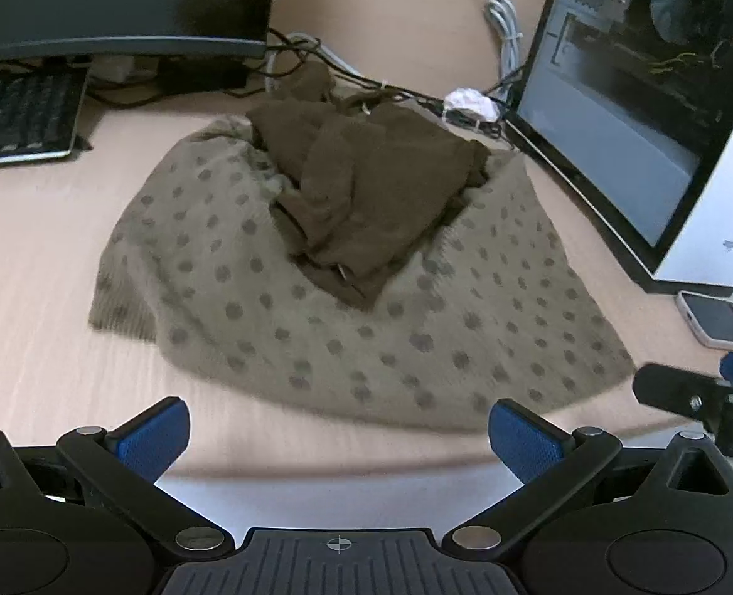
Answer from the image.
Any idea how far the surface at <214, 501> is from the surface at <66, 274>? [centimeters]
around 18.0 cm

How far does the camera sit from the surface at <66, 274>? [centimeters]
around 25.9 cm

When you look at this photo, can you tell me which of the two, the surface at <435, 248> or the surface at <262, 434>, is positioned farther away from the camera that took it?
the surface at <435, 248>

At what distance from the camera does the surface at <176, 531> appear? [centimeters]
around 6.0 cm

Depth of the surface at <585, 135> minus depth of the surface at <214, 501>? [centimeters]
around 28.7 cm

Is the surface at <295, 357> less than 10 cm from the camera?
nope

